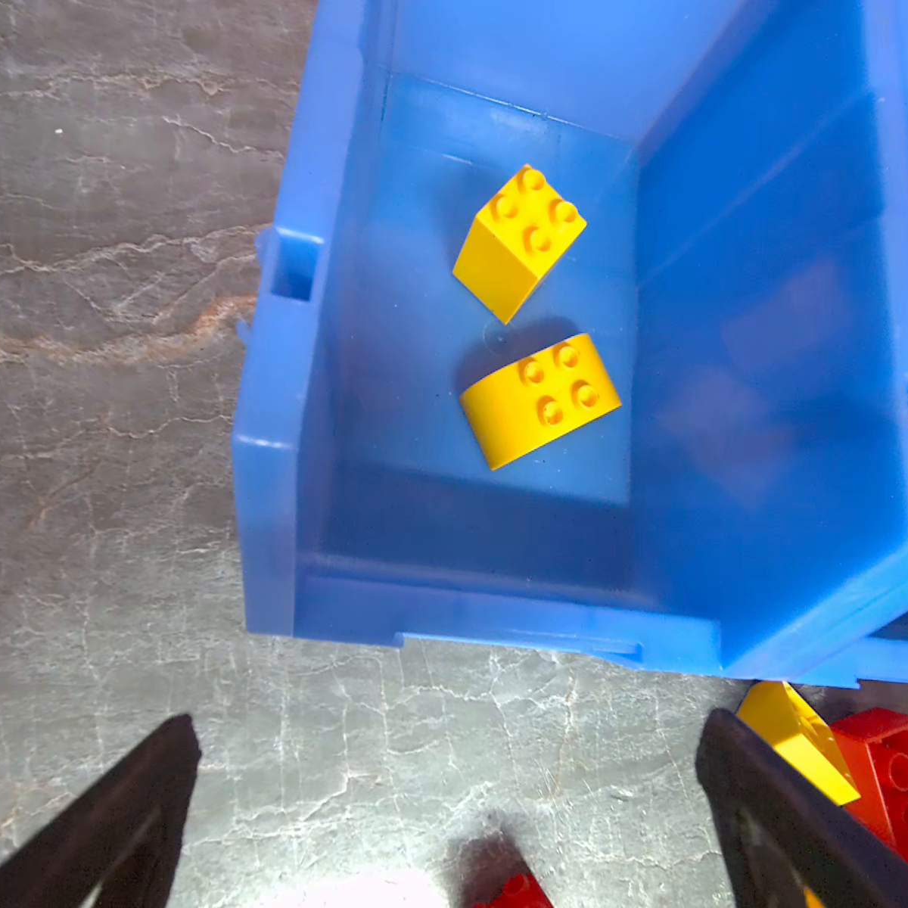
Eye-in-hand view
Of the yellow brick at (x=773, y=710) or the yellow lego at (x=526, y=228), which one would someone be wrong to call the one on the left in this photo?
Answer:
The yellow brick.
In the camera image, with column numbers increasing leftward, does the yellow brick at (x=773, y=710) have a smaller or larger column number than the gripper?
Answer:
Smaller.
